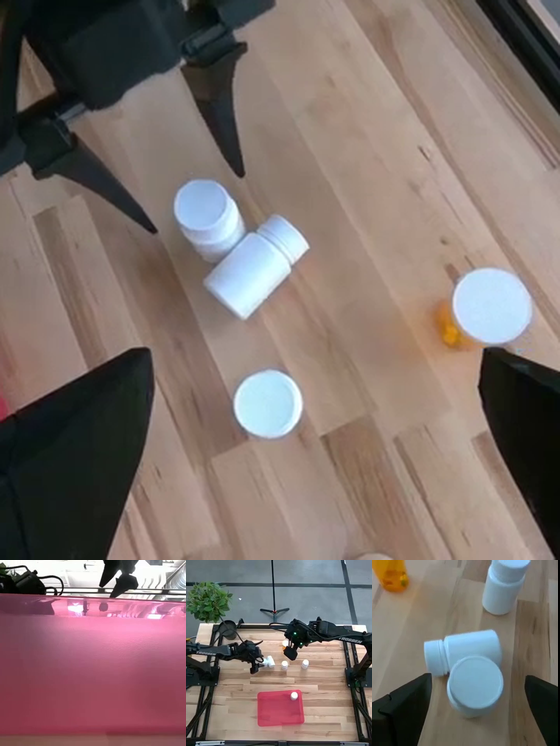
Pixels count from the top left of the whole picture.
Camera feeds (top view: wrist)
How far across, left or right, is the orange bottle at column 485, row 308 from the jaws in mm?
right: 110 millimeters
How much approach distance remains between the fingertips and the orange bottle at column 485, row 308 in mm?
~172 millimeters
